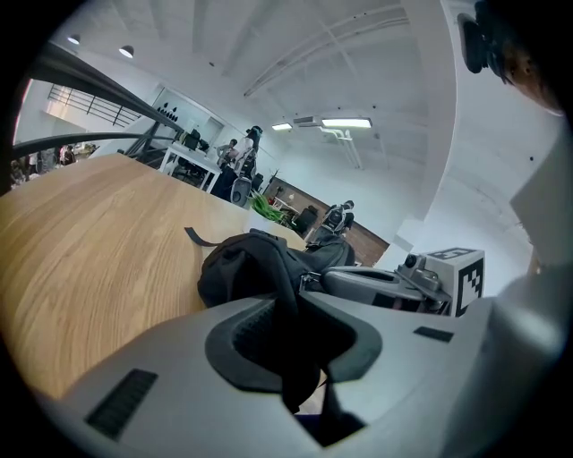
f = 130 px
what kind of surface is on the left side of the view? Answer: a light wood tabletop
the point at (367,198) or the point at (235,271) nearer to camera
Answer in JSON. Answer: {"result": "point at (235,271)"}
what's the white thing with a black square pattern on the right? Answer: a marker cube
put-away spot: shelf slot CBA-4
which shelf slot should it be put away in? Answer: CBA-4
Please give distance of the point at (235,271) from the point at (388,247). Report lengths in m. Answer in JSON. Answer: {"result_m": 3.29}
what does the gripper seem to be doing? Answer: handling a black fabric item
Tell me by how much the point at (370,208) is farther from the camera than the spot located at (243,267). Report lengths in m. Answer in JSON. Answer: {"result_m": 2.84}
